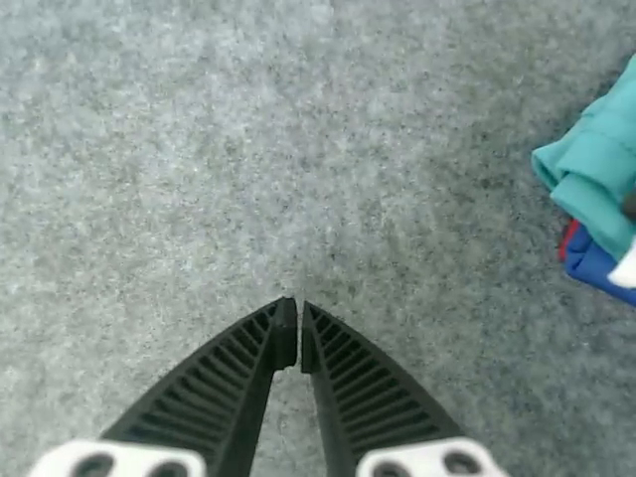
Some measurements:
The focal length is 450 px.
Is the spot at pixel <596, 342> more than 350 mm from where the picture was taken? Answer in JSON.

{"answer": false}

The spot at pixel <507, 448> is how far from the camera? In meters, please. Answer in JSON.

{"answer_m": 0.135}

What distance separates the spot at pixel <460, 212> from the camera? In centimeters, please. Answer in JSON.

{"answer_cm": 14.8}

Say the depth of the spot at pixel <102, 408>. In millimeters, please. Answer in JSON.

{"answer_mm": 141}

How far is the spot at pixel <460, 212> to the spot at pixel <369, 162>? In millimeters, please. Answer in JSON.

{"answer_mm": 35}

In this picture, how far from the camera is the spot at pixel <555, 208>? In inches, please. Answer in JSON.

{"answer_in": 5.8}

